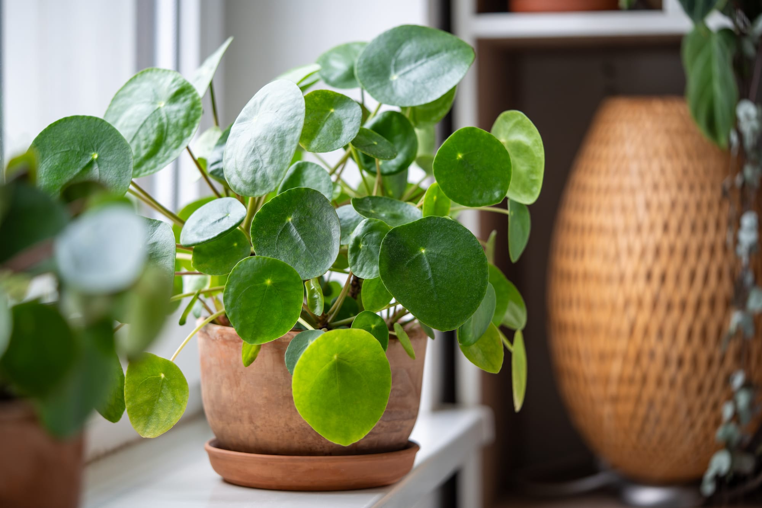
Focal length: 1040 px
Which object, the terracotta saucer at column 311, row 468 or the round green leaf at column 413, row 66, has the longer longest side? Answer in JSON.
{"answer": "terracotta saucer"}
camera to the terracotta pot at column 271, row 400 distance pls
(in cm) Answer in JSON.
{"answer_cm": 68.0}
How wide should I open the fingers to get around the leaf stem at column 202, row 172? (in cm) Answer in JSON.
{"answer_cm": 0.3}
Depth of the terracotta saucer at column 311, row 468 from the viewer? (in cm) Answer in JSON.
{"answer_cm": 68.2}
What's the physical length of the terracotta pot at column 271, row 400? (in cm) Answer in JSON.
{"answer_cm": 14.4}
